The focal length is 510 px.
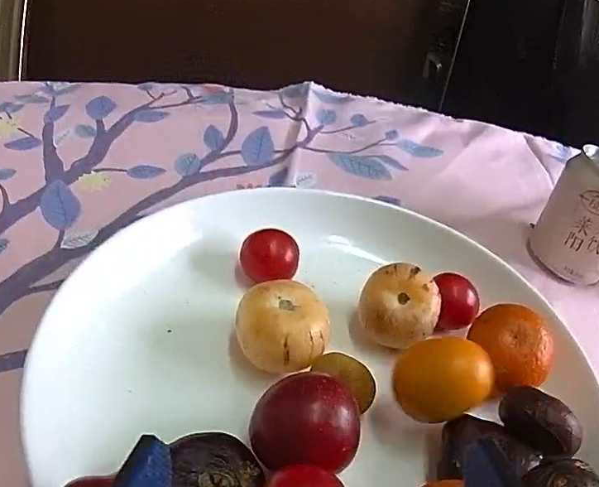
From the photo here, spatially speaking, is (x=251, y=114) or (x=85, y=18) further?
(x=85, y=18)

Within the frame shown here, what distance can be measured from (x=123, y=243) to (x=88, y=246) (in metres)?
0.055

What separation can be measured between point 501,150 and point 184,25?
714 millimetres

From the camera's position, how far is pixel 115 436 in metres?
0.181

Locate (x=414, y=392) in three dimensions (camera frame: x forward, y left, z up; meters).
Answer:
(0.194, -0.046, -0.059)

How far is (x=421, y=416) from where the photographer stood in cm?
19.5

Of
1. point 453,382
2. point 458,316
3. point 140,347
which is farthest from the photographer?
point 458,316

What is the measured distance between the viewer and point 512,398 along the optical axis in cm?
19.2

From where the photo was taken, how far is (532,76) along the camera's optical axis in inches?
37.26

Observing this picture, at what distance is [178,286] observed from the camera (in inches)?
9.86

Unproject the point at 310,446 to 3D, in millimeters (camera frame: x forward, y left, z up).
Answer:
(160, -4, -67)

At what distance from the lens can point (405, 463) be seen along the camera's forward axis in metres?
0.196

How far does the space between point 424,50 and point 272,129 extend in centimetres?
73.4

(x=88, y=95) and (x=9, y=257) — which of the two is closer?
(x=9, y=257)

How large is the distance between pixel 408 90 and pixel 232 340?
0.936 m

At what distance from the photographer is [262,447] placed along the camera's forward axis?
16.5 cm

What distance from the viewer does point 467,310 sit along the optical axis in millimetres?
250
